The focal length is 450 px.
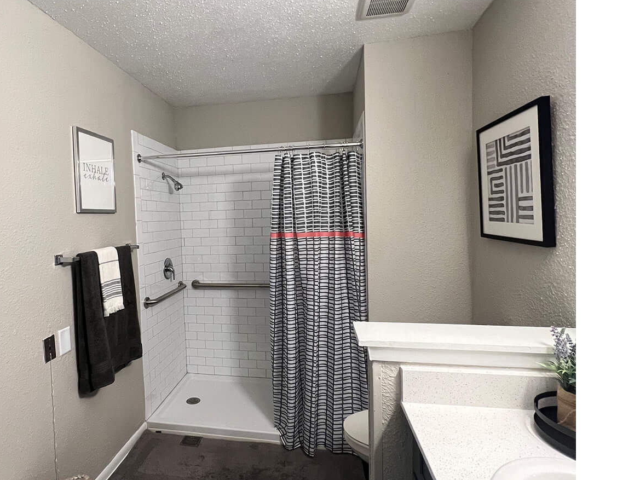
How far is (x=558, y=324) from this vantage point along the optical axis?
4.31ft

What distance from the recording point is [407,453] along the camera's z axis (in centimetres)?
111

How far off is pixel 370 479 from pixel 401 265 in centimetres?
92

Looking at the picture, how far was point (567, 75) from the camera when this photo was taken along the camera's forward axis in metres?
1.20

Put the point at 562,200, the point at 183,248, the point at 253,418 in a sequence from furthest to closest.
the point at 183,248 > the point at 253,418 > the point at 562,200

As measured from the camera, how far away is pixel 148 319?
2.20 meters

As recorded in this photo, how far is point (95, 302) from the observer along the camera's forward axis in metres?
1.57

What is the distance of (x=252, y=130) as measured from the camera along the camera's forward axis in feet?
8.62

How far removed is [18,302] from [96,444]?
757 millimetres

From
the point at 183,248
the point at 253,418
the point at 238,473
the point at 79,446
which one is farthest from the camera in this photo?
the point at 183,248

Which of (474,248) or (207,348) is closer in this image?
(474,248)

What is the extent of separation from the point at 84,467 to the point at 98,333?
0.52 m

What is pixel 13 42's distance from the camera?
123 centimetres

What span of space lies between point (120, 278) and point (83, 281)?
9.3 inches

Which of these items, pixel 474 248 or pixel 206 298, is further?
pixel 206 298

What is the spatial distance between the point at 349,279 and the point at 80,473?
4.44 feet

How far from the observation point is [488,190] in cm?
166

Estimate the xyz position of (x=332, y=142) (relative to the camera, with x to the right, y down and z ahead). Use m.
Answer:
(0.05, -0.47, 2.20)

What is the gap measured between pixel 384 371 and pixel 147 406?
5.12ft

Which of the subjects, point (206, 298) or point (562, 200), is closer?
point (562, 200)

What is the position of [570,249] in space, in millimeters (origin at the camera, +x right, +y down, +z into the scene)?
(598, 21, 1205)

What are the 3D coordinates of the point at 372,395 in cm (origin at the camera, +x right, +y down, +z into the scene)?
(12, 37, 110)

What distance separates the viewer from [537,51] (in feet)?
4.45
